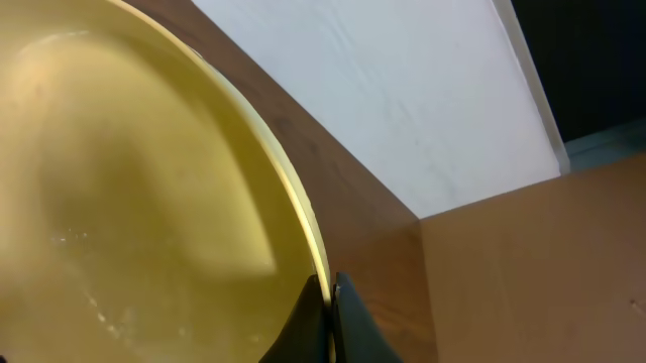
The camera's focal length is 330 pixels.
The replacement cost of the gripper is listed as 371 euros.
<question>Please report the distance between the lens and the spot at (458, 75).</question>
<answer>Approximately 0.571 m</answer>
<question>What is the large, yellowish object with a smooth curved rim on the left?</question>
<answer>A plate or shallow dish.</answer>
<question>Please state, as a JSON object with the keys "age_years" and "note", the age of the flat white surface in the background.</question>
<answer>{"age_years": null, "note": "The age of the white surface cannot be determined from the photograph."}</answer>
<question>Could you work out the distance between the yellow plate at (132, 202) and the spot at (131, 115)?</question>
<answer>Approximately 0.035 m</answer>
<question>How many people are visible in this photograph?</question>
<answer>There are no people visible in the photograph.</answer>
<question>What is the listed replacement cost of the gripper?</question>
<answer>The listed replacement cost of the gripper is 371 euros.</answer>
